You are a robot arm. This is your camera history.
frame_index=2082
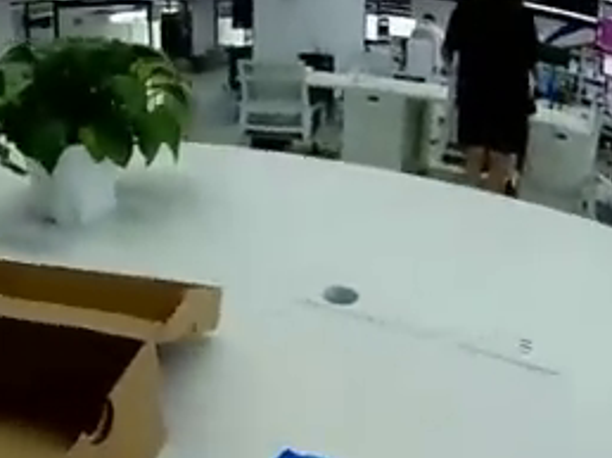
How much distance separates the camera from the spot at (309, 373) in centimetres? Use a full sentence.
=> In camera coordinates, the spot at (309, 373) has a depth of 42.6 cm.
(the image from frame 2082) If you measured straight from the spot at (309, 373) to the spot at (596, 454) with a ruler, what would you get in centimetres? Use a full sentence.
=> The Euclidean distance from the spot at (309, 373) to the spot at (596, 454) measures 26.7 cm.
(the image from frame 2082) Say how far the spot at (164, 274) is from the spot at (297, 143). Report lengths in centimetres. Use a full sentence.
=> The segment joining the spot at (164, 274) and the spot at (297, 143) has a length of 295.8 cm.
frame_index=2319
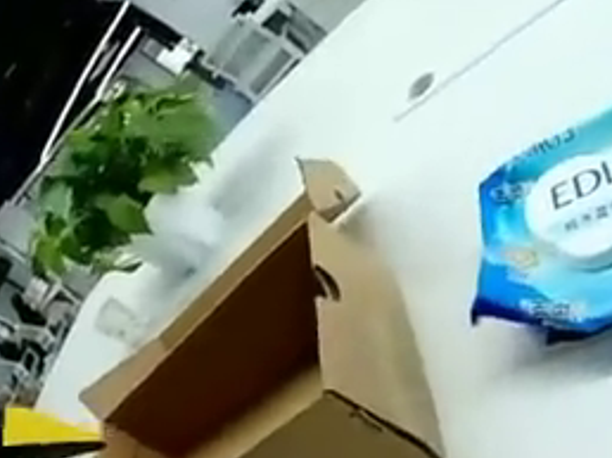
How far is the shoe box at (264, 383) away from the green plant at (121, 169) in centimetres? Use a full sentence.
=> The shoe box at (264, 383) and the green plant at (121, 169) sit about 45.0 cm from each other.
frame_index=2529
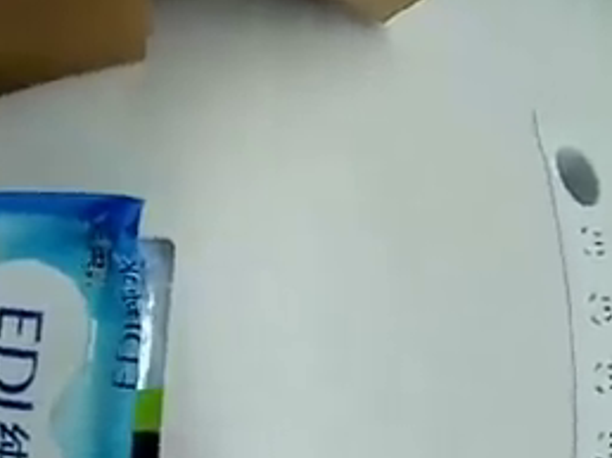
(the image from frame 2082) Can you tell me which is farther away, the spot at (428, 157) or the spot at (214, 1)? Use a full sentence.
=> Given the spot at (428, 157) and the spot at (214, 1), the farther one from the lens is the spot at (214, 1).
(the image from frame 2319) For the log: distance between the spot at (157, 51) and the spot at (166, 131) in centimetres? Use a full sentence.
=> The 3D distance between the spot at (157, 51) and the spot at (166, 131) comes to 523.1 cm.
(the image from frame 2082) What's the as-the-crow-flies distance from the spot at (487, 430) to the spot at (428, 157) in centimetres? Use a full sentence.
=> The straight-line distance between the spot at (487, 430) and the spot at (428, 157) is 321.1 cm.
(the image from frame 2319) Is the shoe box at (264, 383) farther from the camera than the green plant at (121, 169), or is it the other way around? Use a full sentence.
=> Seen from the camera, of the shoe box at (264, 383) and the green plant at (121, 169) the further one is the green plant.
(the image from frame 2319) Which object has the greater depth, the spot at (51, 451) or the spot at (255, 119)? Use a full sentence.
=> From the camera's viewpoint, the farther of the spot at (51, 451) and the spot at (255, 119) is the spot at (255, 119).
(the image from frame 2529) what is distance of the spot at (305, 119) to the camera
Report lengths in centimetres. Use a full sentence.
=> By my estimate, the spot at (305, 119) is 25.5 cm from the camera.
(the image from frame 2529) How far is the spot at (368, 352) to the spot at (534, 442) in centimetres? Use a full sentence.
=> The real-world distance between the spot at (368, 352) and the spot at (534, 442) is approximately 11.4 cm.
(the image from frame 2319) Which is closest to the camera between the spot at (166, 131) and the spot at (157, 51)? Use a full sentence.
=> Comparing the spot at (166, 131) and the spot at (157, 51), the smaller distance from the camera belongs to the spot at (166, 131).
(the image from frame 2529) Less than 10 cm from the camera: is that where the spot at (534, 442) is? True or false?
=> false
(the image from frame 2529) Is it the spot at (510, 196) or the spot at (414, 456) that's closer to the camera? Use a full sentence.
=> Between the spot at (510, 196) and the spot at (414, 456), the one that comes first in depth is the spot at (414, 456).
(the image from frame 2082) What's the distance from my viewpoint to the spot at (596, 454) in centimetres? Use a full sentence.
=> The estimated depth of the spot at (596, 454) from the camera is 34.2 cm.
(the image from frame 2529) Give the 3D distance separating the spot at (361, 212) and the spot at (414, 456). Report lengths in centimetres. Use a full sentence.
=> The direct distance between the spot at (361, 212) and the spot at (414, 456) works out to 11.9 cm.
